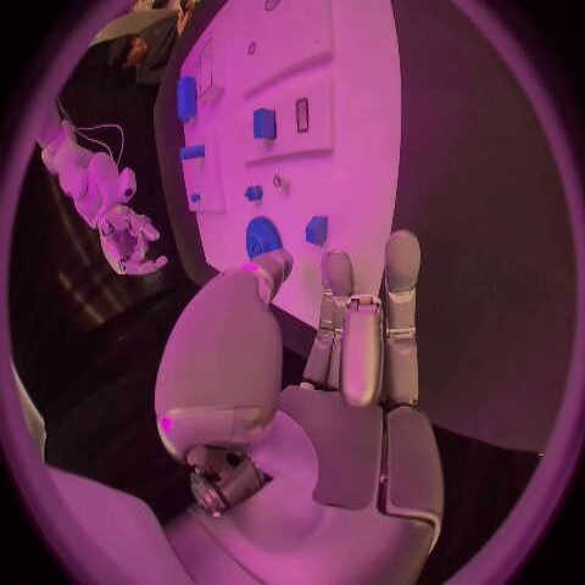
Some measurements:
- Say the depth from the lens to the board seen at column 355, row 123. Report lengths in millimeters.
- It's 98 millimeters away.
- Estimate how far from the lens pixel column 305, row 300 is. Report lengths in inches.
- Estimated at 8.8 inches.
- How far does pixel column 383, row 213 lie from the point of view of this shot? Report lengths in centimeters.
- About 11.7 centimeters.
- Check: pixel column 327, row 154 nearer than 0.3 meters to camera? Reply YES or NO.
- YES.
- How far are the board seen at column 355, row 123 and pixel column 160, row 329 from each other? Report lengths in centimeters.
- Somewhere around 124.6 centimeters.
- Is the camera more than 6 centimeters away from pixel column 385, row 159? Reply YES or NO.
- YES.
